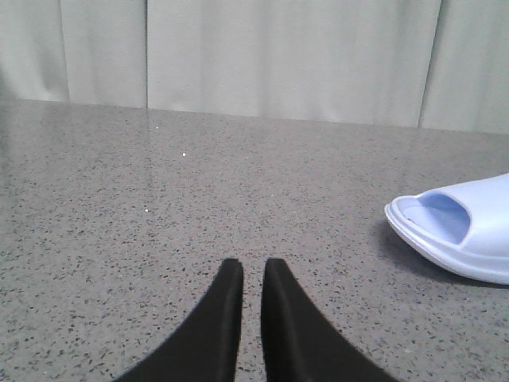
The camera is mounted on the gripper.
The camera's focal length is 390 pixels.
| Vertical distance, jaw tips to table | 8.7 cm |
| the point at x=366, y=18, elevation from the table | 15.4 cm |
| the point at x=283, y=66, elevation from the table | 7.8 cm |
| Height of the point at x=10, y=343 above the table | 0.0 cm |
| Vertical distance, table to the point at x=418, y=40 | 13.0 cm |
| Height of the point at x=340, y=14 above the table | 15.7 cm |
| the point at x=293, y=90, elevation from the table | 4.3 cm |
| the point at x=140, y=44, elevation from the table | 9.4 cm |
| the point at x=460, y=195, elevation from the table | 4.6 cm |
